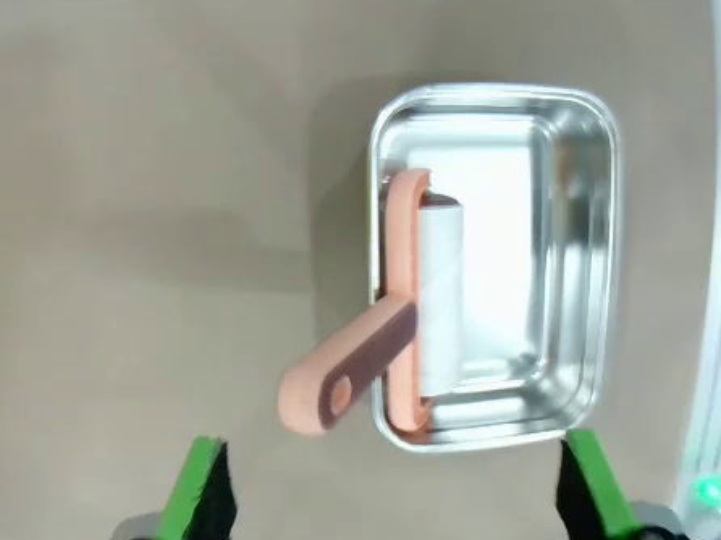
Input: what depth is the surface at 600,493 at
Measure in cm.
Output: 10.4cm.
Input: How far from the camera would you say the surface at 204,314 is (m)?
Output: 0.332m.
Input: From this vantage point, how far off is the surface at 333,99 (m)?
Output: 0.314m.
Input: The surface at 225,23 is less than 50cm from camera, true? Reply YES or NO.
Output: YES.
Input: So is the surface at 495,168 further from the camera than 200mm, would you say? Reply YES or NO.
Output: YES.
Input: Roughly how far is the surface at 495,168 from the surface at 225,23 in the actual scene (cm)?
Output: 17.3cm.
